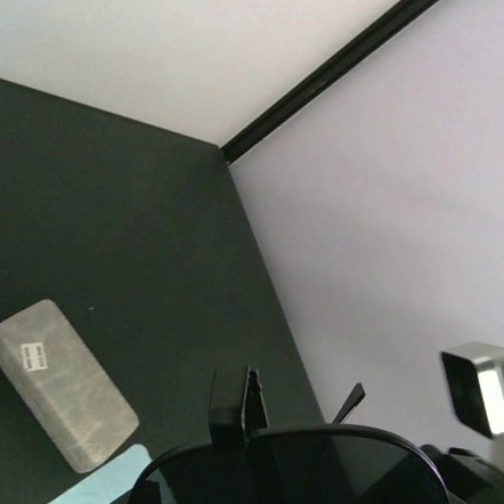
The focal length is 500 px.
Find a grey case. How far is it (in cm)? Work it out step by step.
Location: (51, 367)
Opposite edges: (13, 315), (112, 453)
Apparent size = √((112 − 13)² + (453 − 315)²) = 170 px
True size ≈ 16.0 cm
Distance = focal length × true size ÷ apparent size = 500 × 16.0 ÷ 170 = 47.1 cm
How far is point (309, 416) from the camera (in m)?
0.769
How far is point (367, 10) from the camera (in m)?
0.801
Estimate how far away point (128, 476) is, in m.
0.501
